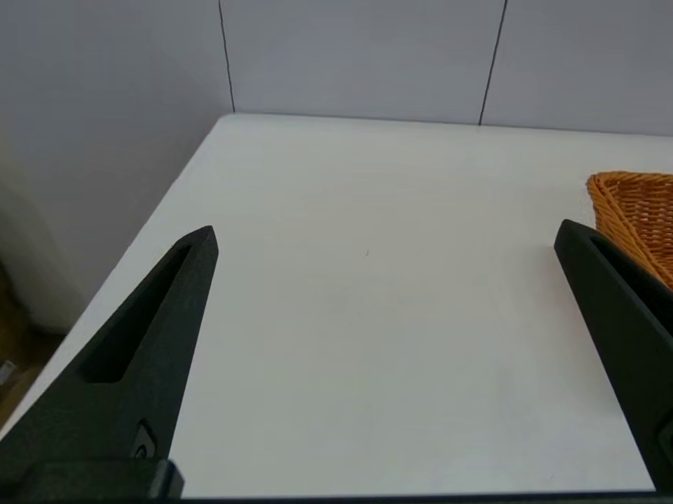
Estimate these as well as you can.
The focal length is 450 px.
Question: In this picture, how far from the camera is the point at x=375, y=71?
Answer: Approximately 65.7 centimetres.

Question: checking depth order, the point at x=1, y=215 or the point at x=623, y=83 nearer the camera?
Answer: The point at x=623, y=83.

Question: Which one is more in the foreground, the point at x=518, y=129 or the point at x=134, y=430?
Answer: The point at x=134, y=430.

Question: What's the depth of the point at x=57, y=75 in this frame?
Answer: Approximately 70.1 centimetres.

Question: Depth reading at the point at x=104, y=157?
Answer: Approximately 78.9 centimetres.

Question: What's the 3D distance the point at x=375, y=71 to the point at x=57, y=75?
Answer: Approximately 47.7 centimetres.

